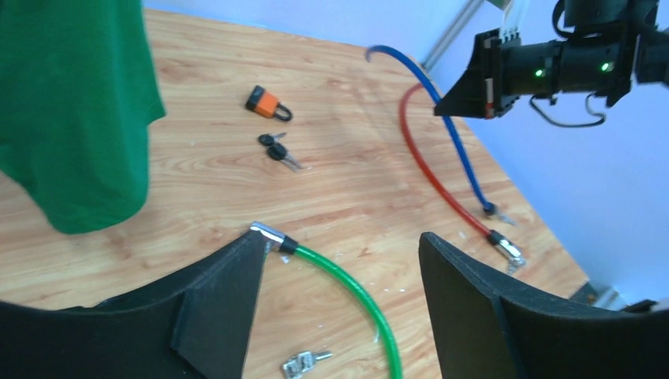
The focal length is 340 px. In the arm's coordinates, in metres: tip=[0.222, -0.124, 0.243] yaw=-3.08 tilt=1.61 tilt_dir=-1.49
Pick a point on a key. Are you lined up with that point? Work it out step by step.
Key: pixel (277, 151)
Going straight down, the gripper lands at: (225, 368)
Gap right in the picture ≈ 0.002 m
Gap up in the picture ≈ 0.279 m
Picture right, in the arm's axes = (cos(yaw), sin(yaw)) = (cos(-3.08), sin(-3.08)) = (-0.998, -0.062)
Picture up, in the arm's axes = (-sin(yaw), cos(yaw)) = (0.062, -0.998)
Move = gap right · picture right + gap up · picture up = 0.002 · (-0.998, -0.062) + 0.279 · (0.062, -0.998) = (0.015, -0.279) m
Target = tip + move = (0.222, -0.124) + (0.015, -0.279) = (0.237, -0.403) m
Distance to move = √(0.015² + (-0.279)²) = 0.279 m
Lined up (within 0.02 m)? 0.279 ≥ 0.02, so no
